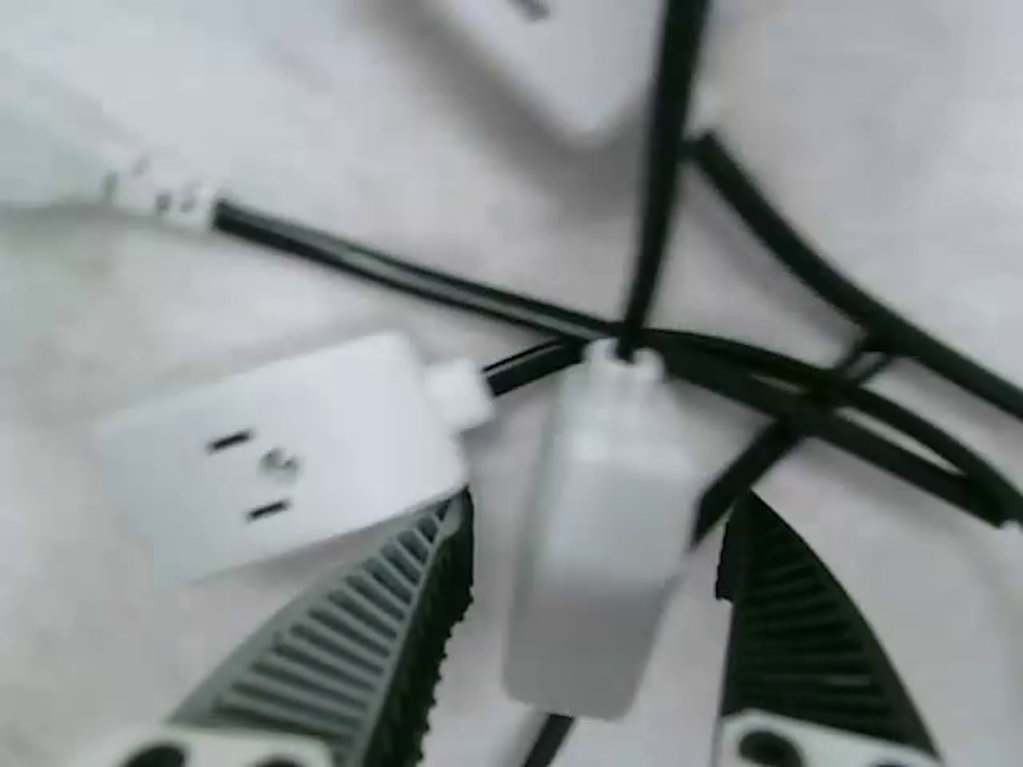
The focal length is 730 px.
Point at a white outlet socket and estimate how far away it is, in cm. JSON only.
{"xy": [275, 459], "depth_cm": 10.9}
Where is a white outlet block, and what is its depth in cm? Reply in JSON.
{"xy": [573, 56], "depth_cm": 9.4}
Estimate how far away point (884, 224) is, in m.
0.108
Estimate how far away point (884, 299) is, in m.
0.114
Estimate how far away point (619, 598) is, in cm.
11.8
